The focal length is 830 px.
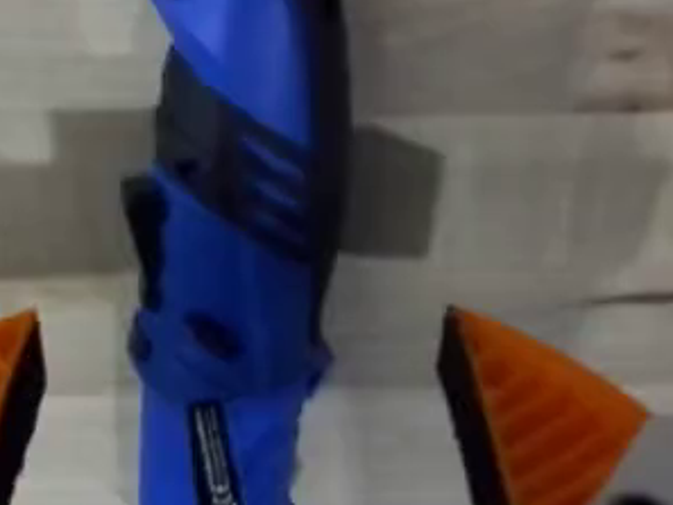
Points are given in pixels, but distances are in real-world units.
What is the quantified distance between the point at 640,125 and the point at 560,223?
3.3 cm

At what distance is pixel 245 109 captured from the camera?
0.594 feet

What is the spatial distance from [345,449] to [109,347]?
8.8 cm

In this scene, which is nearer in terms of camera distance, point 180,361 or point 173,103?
point 173,103

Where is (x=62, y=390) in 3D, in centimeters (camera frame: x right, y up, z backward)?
(-8.8, -4.4, -25.5)

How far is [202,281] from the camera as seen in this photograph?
0.656ft

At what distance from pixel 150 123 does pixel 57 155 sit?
27 millimetres

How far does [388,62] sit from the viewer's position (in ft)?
0.716

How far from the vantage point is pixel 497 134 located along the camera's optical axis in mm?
232

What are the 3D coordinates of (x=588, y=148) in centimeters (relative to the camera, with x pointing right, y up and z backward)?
(6.7, 2.8, -23.8)

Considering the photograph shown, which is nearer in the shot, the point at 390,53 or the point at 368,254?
the point at 390,53

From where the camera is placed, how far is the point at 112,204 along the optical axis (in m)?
0.226

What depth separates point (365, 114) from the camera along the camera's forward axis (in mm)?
224

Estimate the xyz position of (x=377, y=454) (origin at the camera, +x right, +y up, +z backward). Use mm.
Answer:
(13, -69, -284)

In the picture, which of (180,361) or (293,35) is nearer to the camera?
(293,35)

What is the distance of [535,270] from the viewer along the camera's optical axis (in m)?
0.255

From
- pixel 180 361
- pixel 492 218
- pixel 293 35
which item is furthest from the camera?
pixel 492 218

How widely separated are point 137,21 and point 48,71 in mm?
26

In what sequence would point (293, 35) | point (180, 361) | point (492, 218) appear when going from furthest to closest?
point (492, 218)
point (180, 361)
point (293, 35)

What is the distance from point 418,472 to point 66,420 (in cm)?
12.2

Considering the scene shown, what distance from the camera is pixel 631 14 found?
22.1cm

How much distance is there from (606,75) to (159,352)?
0.135 m

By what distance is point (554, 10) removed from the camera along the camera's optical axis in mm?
218
